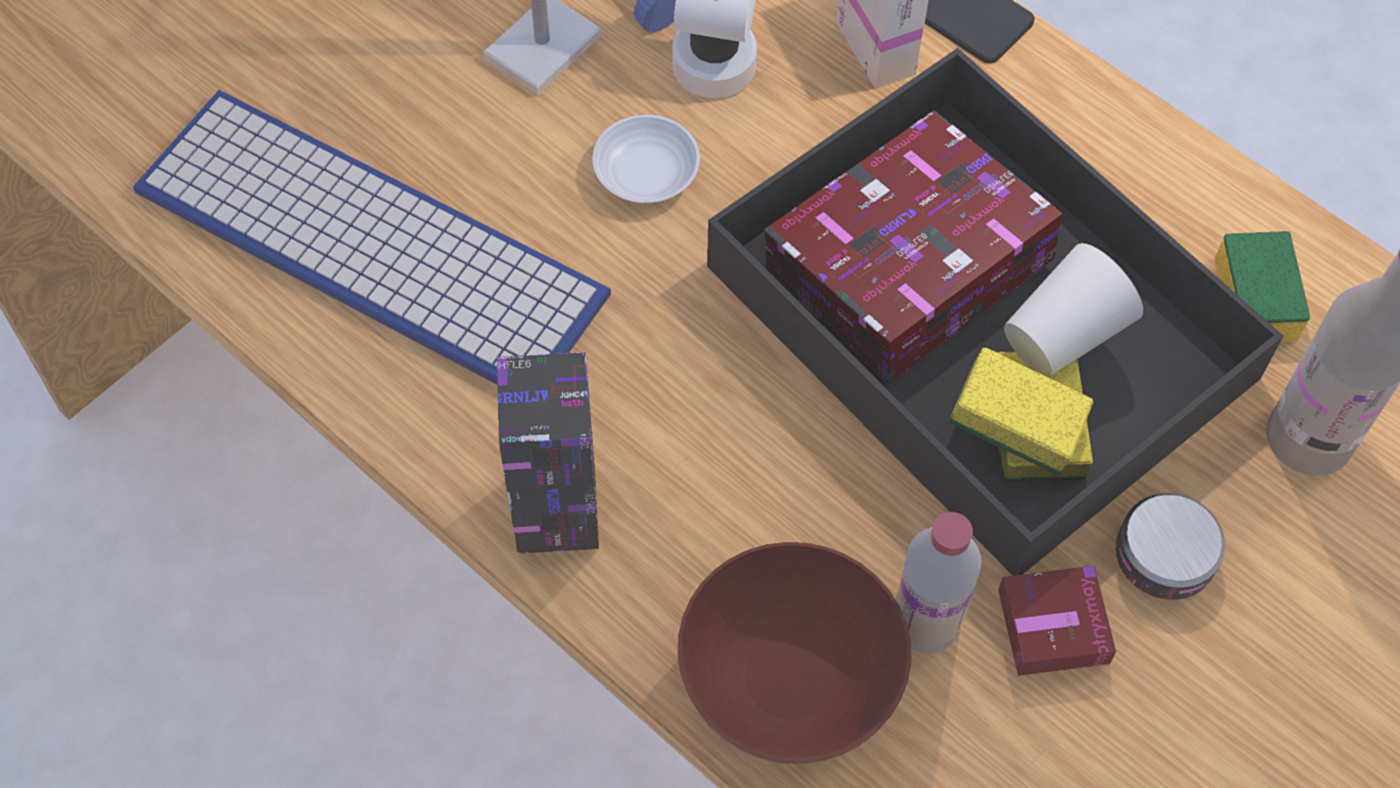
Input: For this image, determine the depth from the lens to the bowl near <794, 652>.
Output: About 1.59 m
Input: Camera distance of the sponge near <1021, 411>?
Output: About 1.62 m
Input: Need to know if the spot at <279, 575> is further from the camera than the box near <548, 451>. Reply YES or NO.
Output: YES
